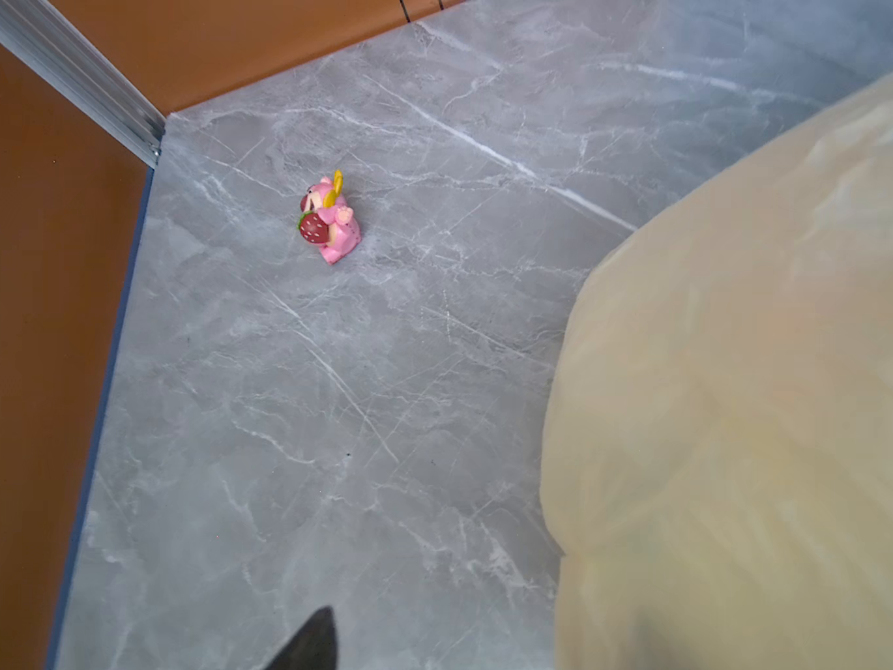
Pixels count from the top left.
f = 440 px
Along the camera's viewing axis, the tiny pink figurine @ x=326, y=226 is 34 cm out.
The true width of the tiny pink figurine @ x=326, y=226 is 4 cm.
